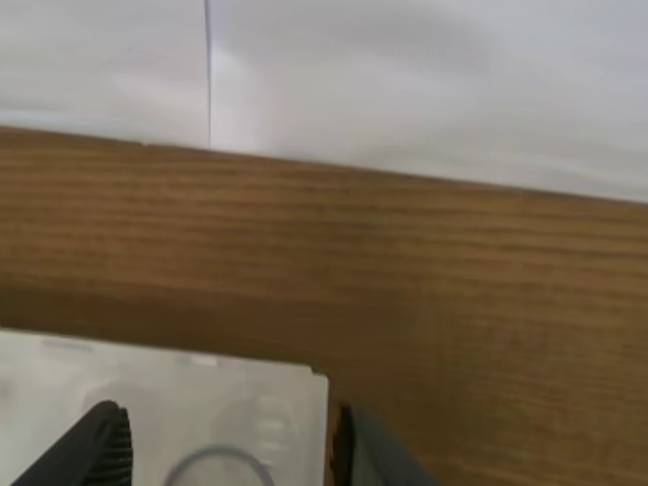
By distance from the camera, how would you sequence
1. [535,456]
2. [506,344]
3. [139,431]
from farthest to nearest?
1. [506,344]
2. [535,456]
3. [139,431]

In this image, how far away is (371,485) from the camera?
0.077 meters

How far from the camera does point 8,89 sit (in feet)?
0.863

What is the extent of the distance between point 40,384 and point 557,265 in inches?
8.71

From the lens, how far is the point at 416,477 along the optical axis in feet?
0.248

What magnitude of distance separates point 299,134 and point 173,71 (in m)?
0.063

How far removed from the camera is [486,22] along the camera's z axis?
0.757ft

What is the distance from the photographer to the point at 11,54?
0.247 metres

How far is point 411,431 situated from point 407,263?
72 millimetres

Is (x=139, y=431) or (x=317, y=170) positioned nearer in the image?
(x=139, y=431)

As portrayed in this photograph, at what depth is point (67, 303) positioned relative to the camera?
0.752 ft

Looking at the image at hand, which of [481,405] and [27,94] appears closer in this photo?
[481,405]

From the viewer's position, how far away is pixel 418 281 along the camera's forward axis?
0.843ft

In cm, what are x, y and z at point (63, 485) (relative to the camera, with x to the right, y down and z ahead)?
(-3.3, 3.1, 6.9)

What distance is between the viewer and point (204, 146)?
282 mm

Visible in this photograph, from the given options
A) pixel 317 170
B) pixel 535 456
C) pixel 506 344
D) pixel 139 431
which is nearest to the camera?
pixel 139 431

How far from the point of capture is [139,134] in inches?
10.99

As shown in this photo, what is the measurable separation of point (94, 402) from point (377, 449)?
2.94 inches

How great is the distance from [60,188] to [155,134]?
0.172 feet

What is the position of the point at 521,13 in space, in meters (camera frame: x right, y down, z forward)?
(0.070, -0.083, 0.228)

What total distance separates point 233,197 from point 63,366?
0.149 meters

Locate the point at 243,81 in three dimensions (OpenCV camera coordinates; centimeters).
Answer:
(-3.5, -6.9, 25.2)
